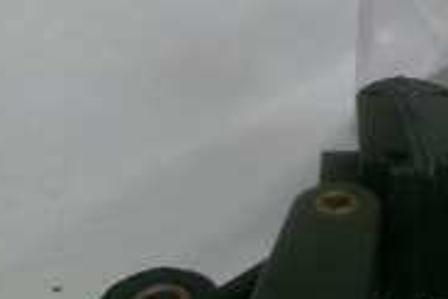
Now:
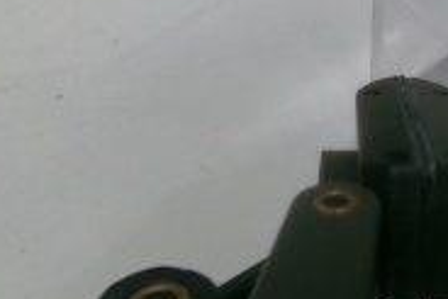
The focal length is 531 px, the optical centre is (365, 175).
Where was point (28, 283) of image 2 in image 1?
[432, 2]
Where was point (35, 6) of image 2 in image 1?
out of view
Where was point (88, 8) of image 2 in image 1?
out of view
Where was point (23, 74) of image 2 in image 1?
out of view
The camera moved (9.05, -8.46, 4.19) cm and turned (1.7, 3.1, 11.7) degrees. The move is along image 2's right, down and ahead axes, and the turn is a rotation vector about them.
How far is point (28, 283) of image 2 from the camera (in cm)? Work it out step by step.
Same point in image 1: (432, 2)
Lens distortion: small
Corrected for the turn = (432, 2) rotated by (-1.7, -3.1, -11.7) degrees = (368, 13)
Disparity in x = 368 − 28 = 340 px
Pixels from centre = 368 − 365 = 3 px
Depth = (focal length × move right − pixels from centre × move ahead) / disparity = (531 × 9.05 − 3 × 4.19) / 340 = (4805.55 − 12.57) / 340 = 4792.98 / 340 = 14.1 cm
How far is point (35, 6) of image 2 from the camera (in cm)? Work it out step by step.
Same point in image 1: out of view, so can't triangulate
Depth by eye ≈ 18.4 cm
